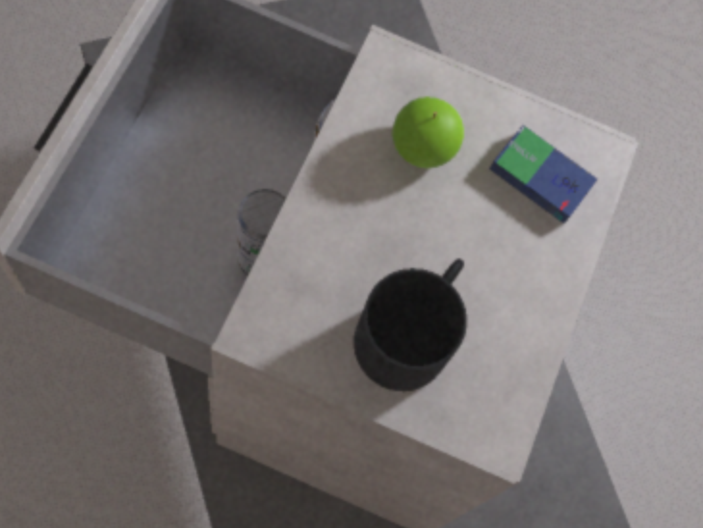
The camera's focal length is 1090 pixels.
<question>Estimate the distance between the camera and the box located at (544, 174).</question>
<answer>106.1cm</answer>
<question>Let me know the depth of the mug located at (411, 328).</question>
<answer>101.4cm</answer>
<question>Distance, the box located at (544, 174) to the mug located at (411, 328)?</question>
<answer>20.3cm</answer>
